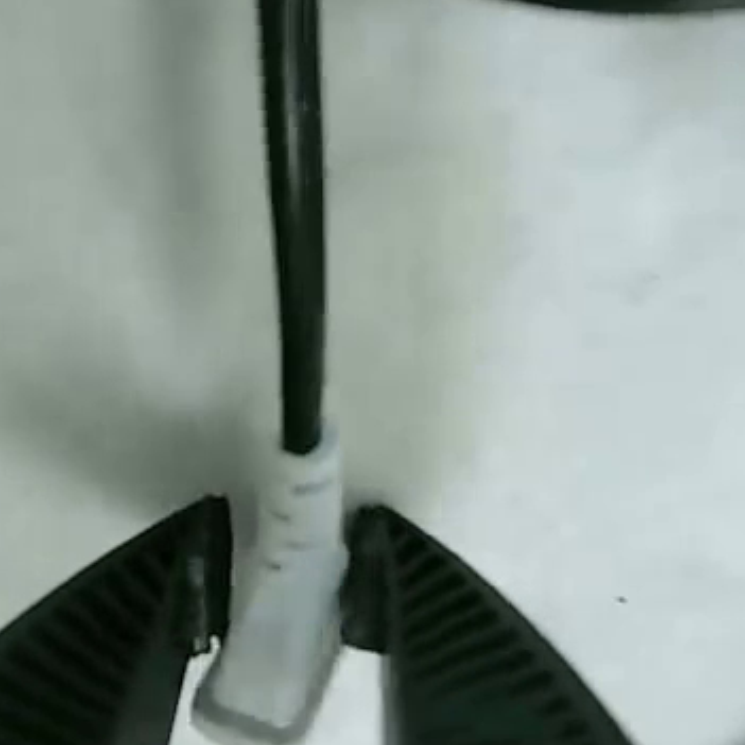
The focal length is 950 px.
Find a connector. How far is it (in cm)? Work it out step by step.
Location: (260, 697)
Edges: (240, 594), (337, 624)
Apparent size = √((337 - 240)² + (624 - 594)²) = 102 px
Real size ≈ 1.3 cm
Distance = focal length · real size / apparent size = 950 · 1.3 / 102 = 12.1 cm
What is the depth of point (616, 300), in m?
0.114
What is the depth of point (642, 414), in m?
0.121
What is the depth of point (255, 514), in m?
0.131
